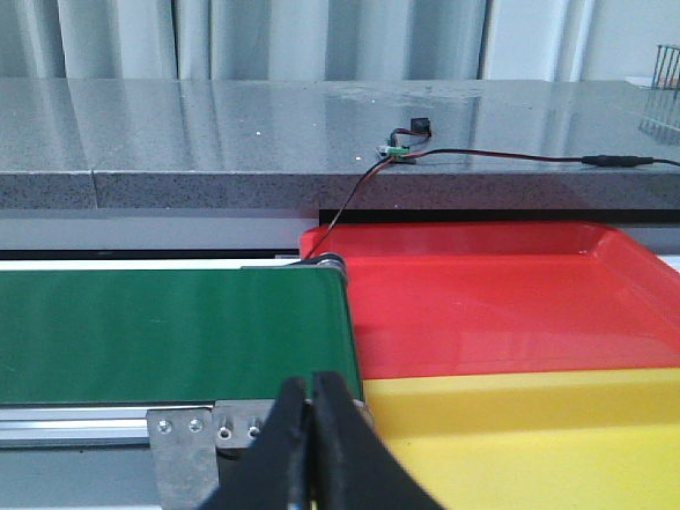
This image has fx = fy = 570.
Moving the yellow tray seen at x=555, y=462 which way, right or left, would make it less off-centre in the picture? Left
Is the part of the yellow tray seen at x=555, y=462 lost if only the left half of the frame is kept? Yes
